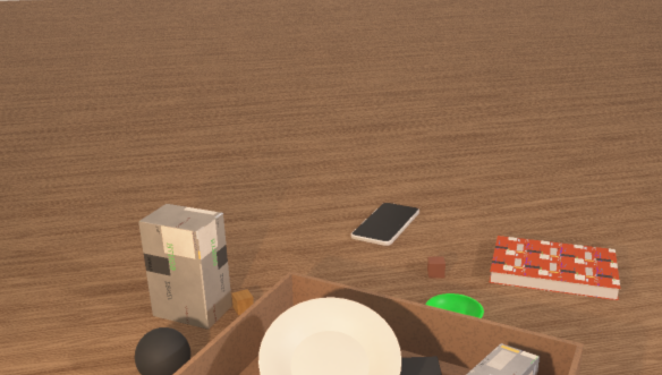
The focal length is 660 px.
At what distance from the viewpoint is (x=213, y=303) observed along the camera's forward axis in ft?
2.98

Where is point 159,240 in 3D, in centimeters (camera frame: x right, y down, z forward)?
(-22.9, 7.1, 88.2)

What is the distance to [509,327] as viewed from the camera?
30.21 inches

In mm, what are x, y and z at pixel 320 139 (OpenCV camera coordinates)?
(-27, -119, 1659)

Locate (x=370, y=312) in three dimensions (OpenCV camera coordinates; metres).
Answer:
(0.045, 0.143, 0.758)

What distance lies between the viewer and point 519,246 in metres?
1.07

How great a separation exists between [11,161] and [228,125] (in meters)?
0.54

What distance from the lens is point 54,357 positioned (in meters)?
0.86

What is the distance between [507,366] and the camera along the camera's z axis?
707mm

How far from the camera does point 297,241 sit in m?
1.15

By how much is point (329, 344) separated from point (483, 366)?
0.17 metres

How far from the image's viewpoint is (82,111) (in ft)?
6.42

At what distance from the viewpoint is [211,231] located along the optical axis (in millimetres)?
881

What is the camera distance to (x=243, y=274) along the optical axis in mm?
1045
